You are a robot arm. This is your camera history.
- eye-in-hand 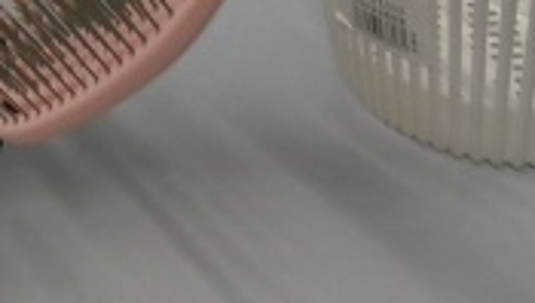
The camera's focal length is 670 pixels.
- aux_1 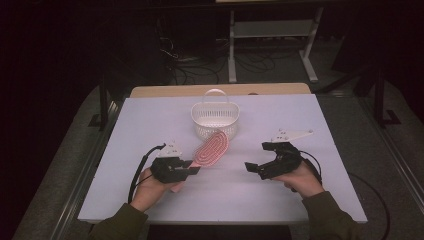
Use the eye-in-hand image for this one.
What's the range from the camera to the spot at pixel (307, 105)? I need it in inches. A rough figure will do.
12 inches from the camera.

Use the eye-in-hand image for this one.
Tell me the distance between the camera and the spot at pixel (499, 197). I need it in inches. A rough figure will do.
About 9 inches from the camera.

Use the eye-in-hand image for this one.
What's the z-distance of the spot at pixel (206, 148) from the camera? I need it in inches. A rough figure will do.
Approximately 11 inches.

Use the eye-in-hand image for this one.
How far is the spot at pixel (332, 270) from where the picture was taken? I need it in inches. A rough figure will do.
About 9 inches.

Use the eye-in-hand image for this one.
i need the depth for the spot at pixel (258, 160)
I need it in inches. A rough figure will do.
Looks like 11 inches.

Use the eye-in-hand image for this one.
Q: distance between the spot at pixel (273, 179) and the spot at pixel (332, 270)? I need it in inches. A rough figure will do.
approx 2 inches

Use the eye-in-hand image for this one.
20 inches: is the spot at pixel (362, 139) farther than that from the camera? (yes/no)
No.

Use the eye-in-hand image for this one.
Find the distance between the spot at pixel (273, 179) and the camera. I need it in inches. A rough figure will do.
That's 11 inches.

